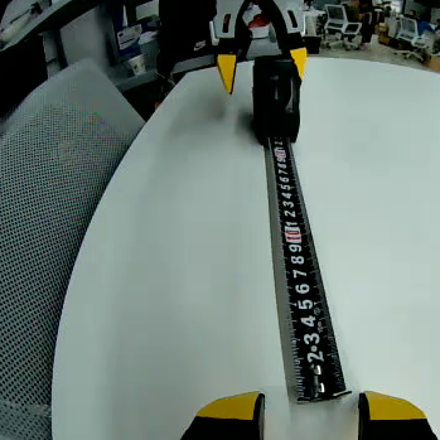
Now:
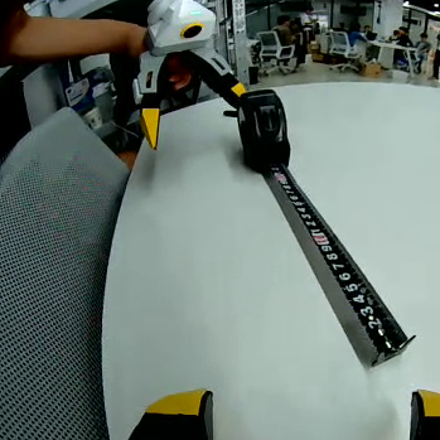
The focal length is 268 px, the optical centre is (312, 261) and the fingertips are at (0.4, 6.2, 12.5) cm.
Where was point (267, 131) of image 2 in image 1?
[275, 100]
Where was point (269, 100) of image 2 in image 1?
[284, 66]
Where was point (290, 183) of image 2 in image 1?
[288, 162]
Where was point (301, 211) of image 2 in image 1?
[286, 196]
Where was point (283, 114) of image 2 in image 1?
[296, 84]
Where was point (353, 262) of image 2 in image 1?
[319, 274]
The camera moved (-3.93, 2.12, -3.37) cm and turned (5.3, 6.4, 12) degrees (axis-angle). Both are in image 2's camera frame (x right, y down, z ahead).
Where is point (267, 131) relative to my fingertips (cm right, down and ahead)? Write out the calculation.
Same point in image 1: (275, 100)
Lens distortion: too large to triangulate
Estimated depth: about 25.6 cm
Right of the camera: about -4.7 cm
Down from the camera: about -13.7 cm
Offset = (right, down, depth) - fingertips = (-4.7, -13.7, 25.6) - (0.4, 6.2, 12.5) = (-5.1, -19.9, 13.1) cm
Is that point where the fingertips would close? no
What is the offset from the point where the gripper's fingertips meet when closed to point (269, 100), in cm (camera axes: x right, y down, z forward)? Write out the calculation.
Same point in image 1: (284, 66)
Lens distortion: too large to triangulate
Estimated depth: about 24.4 cm
Right of the camera: about -4.6 cm
Down from the camera: about -17.1 cm
Offset = (right, down, depth) - fingertips = (-4.6, -17.1, 24.4) - (0.4, 6.2, 12.5) = (-5.0, -23.3, 11.9) cm
Is that point where the fingertips would close? no
